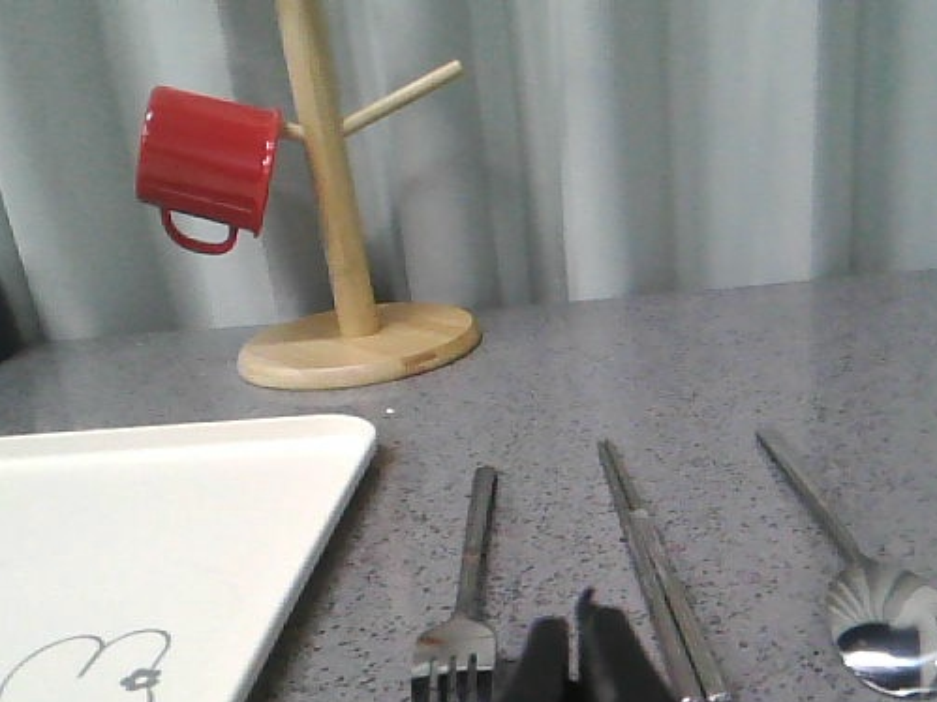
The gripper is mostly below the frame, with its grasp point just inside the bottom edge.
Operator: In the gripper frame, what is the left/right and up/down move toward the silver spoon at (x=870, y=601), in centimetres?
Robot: 8.9 cm right / 7.7 cm down
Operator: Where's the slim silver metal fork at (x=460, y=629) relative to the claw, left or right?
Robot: left
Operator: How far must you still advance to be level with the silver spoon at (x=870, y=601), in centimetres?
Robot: 14.9 cm
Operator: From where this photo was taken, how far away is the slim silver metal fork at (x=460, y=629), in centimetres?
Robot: 27.6 cm
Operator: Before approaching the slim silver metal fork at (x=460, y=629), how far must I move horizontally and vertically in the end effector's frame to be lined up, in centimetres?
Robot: 3.4 cm left / 8.2 cm down
